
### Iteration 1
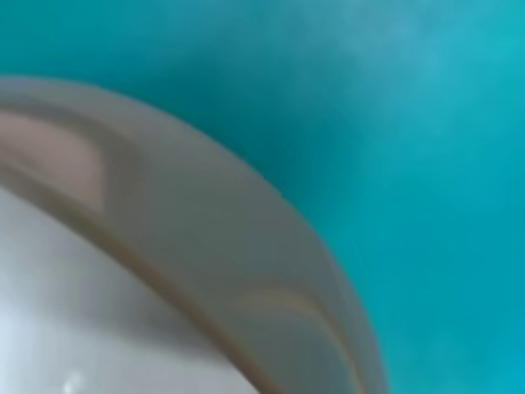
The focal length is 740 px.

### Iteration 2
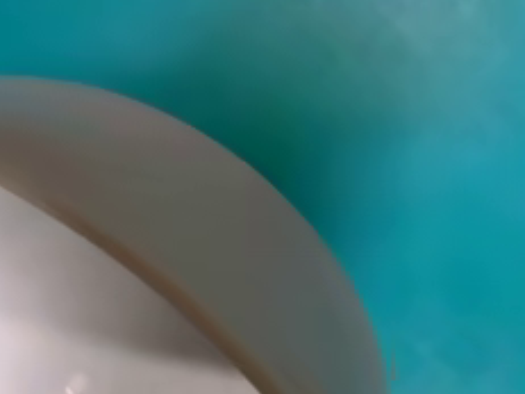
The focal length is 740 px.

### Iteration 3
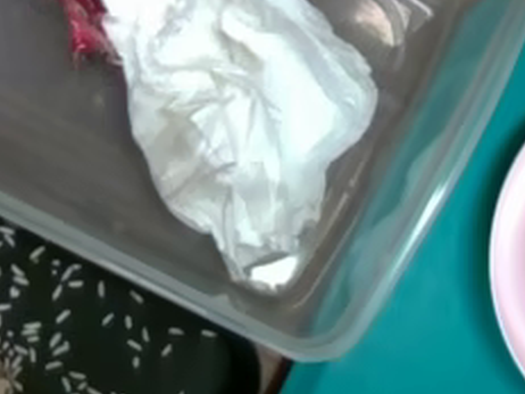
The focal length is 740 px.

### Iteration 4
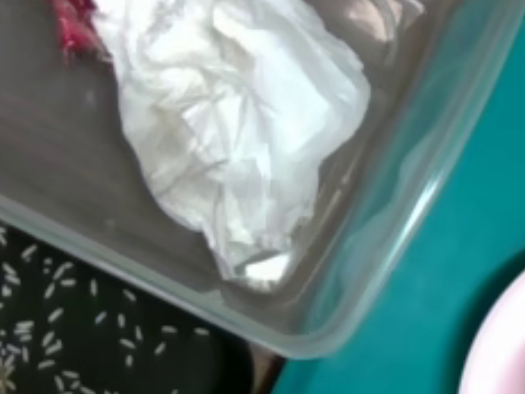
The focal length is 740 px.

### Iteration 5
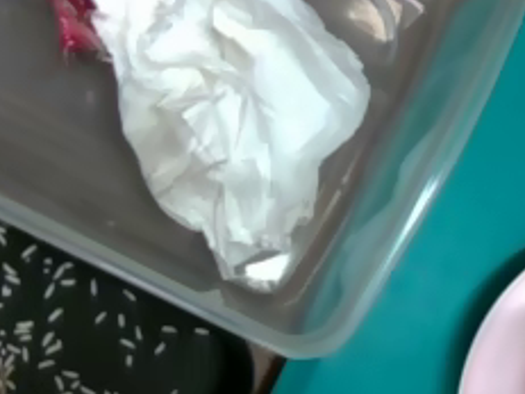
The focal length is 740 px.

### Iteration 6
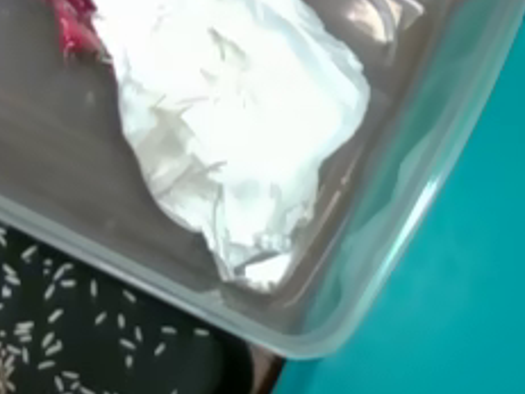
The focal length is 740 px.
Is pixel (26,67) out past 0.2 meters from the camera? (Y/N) Y.
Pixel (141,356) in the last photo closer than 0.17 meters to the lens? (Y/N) N.
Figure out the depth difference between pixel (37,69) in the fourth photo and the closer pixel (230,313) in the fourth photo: 0.090 meters.
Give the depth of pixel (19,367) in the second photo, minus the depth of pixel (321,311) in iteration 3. -0.172 meters.
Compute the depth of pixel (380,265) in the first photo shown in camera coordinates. 0.202 meters.
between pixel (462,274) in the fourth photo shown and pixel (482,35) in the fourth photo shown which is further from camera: Pixel (462,274) in the fourth photo shown.
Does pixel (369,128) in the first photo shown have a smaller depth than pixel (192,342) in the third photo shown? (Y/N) Y.
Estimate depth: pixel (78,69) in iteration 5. 0.343 meters.
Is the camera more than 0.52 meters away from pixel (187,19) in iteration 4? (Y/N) N.
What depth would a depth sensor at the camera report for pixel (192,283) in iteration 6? 0.323 meters.
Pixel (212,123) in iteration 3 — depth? 0.304 meters.
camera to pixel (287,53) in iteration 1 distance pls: 0.197 meters.
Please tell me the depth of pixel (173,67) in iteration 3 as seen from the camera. 0.306 meters.
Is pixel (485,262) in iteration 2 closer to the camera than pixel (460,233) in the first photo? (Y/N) Y.
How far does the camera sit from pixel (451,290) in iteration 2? 0.168 meters.
